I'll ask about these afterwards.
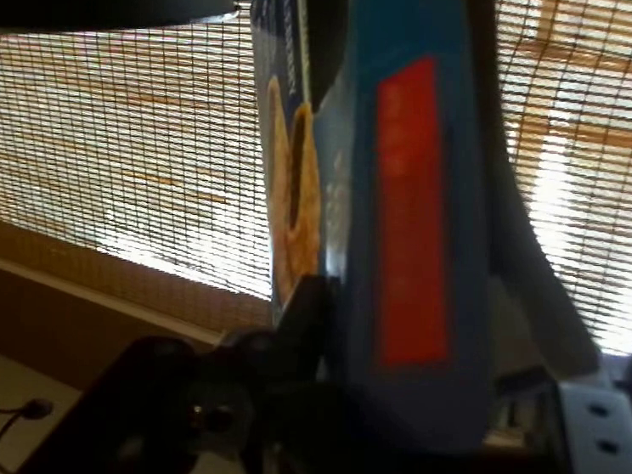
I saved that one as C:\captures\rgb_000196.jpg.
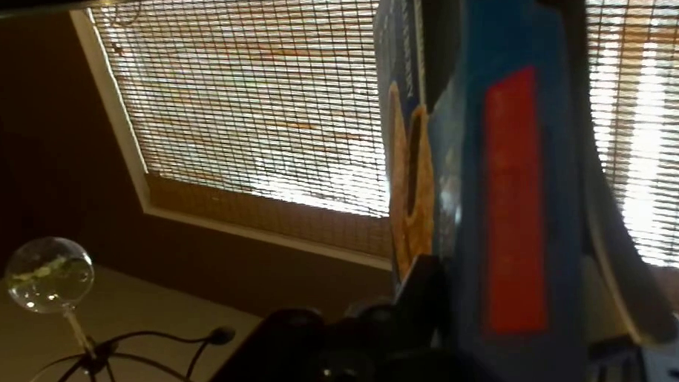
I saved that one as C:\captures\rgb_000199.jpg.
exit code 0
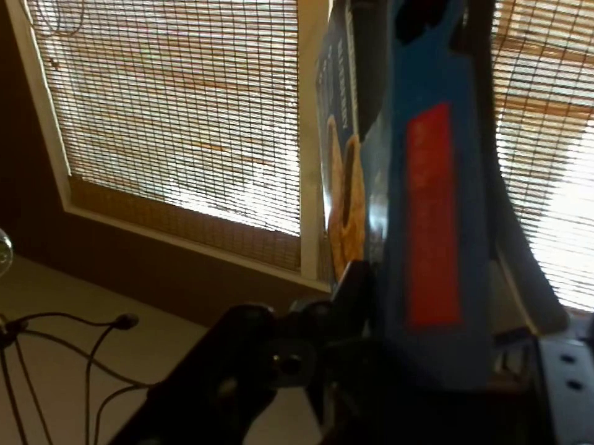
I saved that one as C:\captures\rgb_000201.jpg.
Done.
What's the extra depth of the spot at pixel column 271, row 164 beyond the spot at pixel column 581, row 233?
about 0.36 m

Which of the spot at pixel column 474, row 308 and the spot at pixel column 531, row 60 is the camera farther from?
the spot at pixel column 531, row 60

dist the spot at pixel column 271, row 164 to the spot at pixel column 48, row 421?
about 1.21 m

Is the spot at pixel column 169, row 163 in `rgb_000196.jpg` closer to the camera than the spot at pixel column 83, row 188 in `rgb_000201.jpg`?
yep

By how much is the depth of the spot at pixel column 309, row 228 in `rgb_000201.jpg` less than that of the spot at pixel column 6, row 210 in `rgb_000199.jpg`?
1.22 m

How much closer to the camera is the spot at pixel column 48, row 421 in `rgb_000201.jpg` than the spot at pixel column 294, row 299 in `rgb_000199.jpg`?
0.38 m

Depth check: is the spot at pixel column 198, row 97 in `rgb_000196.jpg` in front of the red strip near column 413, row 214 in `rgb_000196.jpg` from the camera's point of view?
nope

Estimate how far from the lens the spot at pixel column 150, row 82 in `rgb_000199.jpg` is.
about 1.96 m

